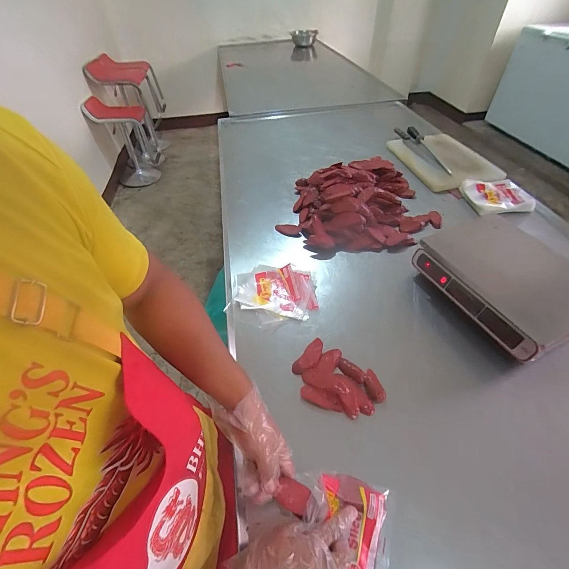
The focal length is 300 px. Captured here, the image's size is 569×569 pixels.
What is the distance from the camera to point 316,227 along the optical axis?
3.157 feet

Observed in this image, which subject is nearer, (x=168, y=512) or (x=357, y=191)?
(x=168, y=512)

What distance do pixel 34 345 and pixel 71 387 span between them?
43 mm

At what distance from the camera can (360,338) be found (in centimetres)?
73.8

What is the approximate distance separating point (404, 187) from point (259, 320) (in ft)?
2.609

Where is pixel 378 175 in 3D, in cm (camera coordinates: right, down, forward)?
(34.3, -39.8, 110.5)

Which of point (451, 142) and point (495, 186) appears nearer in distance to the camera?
point (495, 186)

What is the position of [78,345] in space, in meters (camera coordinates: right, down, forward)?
(-0.157, 0.046, 0.229)

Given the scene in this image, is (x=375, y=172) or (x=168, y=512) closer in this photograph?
(x=168, y=512)

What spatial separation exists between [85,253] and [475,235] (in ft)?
2.771

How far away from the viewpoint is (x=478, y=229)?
0.780m

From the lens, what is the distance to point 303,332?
0.738 m

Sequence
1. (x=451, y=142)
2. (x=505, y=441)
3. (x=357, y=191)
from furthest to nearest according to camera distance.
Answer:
(x=451, y=142)
(x=357, y=191)
(x=505, y=441)

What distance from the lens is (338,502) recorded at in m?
0.489

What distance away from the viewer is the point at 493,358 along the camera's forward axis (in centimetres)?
66.5

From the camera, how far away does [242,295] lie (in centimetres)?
80.7

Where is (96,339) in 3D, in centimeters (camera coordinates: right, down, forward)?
(-15.4, 4.5, 24.6)

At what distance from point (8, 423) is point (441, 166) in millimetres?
1376

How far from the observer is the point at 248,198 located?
121.4cm

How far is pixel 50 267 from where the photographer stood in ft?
0.733

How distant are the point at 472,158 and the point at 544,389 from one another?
3.287 ft

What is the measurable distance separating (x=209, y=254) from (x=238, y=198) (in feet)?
3.162

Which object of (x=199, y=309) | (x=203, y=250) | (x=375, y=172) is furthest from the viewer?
(x=203, y=250)
